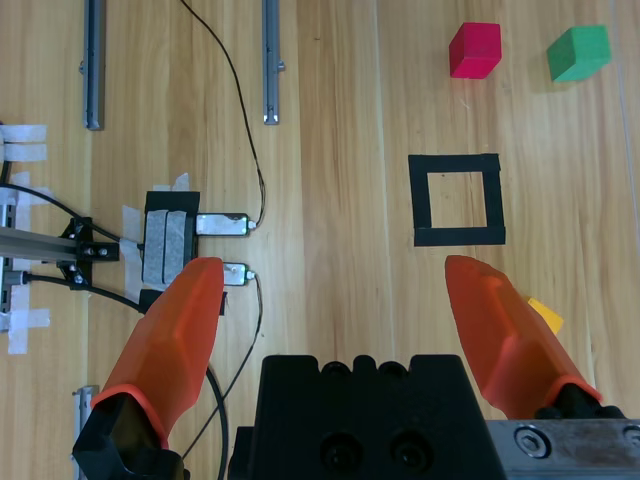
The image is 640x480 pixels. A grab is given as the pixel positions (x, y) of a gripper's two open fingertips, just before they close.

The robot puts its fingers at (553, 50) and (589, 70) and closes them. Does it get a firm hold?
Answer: No

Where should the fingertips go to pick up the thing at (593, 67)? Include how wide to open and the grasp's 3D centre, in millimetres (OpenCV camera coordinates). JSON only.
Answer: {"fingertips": [[541, 44], [601, 75]], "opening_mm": 77, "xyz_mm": [287, -214, 441]}

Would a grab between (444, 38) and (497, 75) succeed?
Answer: Yes

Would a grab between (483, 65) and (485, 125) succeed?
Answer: No

